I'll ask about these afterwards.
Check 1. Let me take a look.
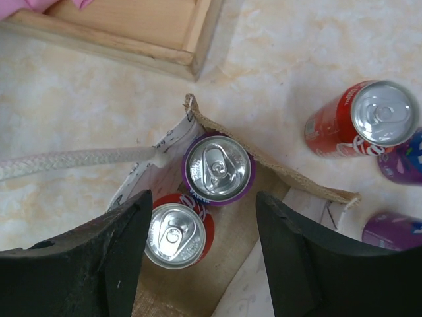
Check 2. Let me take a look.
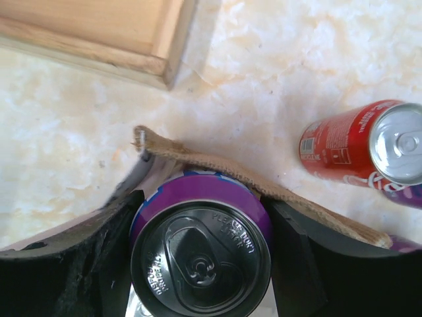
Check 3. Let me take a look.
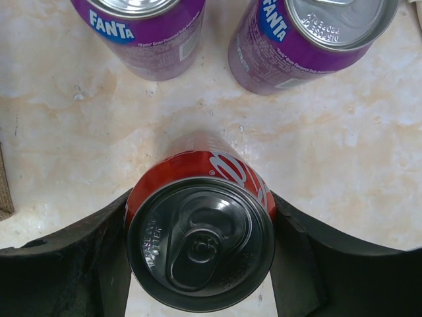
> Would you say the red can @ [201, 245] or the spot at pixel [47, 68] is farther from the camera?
The spot at pixel [47, 68].
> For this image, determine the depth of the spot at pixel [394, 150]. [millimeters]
About 244 millimeters.
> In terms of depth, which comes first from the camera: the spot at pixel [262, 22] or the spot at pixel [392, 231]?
The spot at pixel [262, 22].
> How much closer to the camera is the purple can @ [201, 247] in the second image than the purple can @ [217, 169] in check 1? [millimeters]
112 millimeters.
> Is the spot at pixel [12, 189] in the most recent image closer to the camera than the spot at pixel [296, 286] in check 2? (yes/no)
No.
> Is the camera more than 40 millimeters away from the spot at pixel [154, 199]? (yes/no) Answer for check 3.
Yes.
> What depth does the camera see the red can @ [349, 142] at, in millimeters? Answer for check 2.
About 180 millimeters.
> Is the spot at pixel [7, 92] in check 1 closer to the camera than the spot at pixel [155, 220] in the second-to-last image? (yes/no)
No.
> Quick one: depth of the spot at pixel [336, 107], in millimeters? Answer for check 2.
About 282 millimeters.
